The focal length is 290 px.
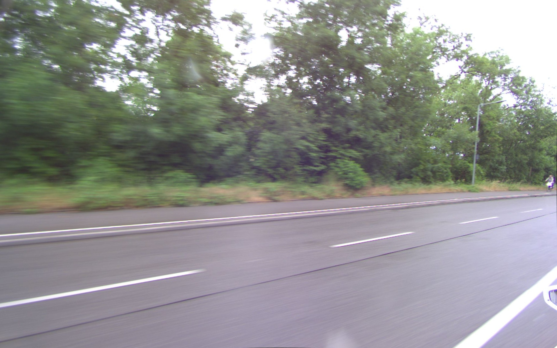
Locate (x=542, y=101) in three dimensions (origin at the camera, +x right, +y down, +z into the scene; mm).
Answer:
(33476, -9208, 36476)

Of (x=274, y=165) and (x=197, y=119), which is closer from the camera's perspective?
(x=197, y=119)

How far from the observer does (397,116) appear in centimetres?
2091

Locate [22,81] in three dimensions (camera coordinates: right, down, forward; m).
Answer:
(-8.00, -2.82, 8.84)

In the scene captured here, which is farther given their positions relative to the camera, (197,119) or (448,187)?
(448,187)

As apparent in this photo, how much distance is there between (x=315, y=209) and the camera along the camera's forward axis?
35.2 feet

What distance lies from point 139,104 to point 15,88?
10.9ft

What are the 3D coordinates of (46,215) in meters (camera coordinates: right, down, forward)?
(-6.36, 1.02, 7.76)

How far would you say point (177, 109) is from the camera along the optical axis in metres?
12.2

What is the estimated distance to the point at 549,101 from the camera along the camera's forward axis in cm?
3740

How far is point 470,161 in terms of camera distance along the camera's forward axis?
95.5 ft

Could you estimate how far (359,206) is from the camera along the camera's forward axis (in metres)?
11.8

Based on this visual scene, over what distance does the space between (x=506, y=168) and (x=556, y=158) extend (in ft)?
41.2

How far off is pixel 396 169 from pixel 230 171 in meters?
17.1

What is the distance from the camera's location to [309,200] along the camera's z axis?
1263 centimetres

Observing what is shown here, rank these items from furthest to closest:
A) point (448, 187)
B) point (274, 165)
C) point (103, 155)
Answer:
point (448, 187) > point (274, 165) > point (103, 155)

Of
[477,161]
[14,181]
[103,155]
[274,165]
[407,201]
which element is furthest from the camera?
[477,161]

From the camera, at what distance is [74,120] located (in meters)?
10.3

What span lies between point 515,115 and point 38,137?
144 ft

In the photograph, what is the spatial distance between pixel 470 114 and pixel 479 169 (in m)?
6.50

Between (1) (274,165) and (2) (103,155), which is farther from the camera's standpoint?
(1) (274,165)

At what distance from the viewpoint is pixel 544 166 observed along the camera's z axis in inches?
1663

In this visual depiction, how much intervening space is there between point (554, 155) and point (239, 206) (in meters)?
53.8
